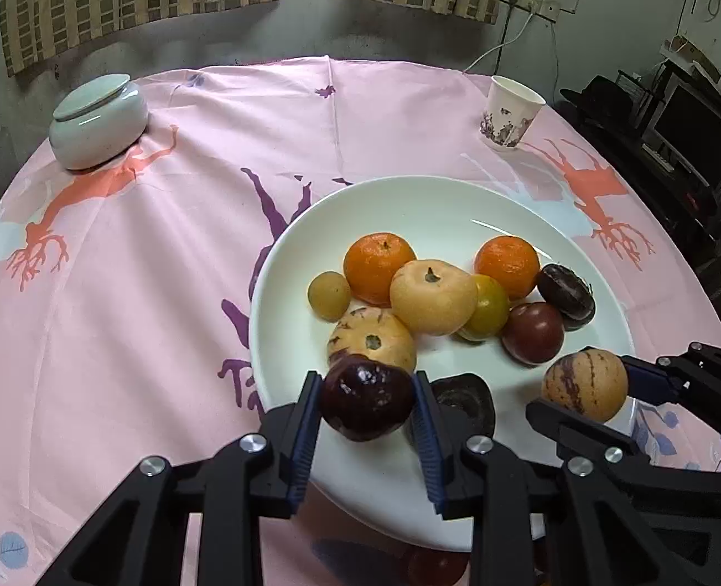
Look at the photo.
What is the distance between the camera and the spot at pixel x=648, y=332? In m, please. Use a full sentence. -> The distance from the camera to the spot at pixel x=648, y=332 is 0.227 metres.
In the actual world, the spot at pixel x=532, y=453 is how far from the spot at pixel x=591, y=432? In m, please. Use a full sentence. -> From the spot at pixel x=532, y=453 to the spot at pixel x=591, y=432 it is 0.081 metres.
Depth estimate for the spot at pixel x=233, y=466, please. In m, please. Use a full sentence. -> The scene depth at the spot at pixel x=233, y=466 is 0.068 metres.
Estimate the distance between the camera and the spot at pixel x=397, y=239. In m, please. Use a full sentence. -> The camera's distance to the spot at pixel x=397, y=239 comes out to 0.202 metres.
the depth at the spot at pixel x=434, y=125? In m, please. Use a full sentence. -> By my estimate, the spot at pixel x=434, y=125 is 0.383 metres from the camera.
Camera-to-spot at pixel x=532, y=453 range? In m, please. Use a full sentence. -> From the lens, the spot at pixel x=532, y=453 is about 0.166 metres away.
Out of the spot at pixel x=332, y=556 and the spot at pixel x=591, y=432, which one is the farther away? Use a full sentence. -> Of the spot at pixel x=332, y=556 and the spot at pixel x=591, y=432, the one with the larger depth is the spot at pixel x=332, y=556.
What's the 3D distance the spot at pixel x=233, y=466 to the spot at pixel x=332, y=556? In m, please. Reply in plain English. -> Straight-line distance, the spot at pixel x=233, y=466 to the spot at pixel x=332, y=556: 0.108 metres.
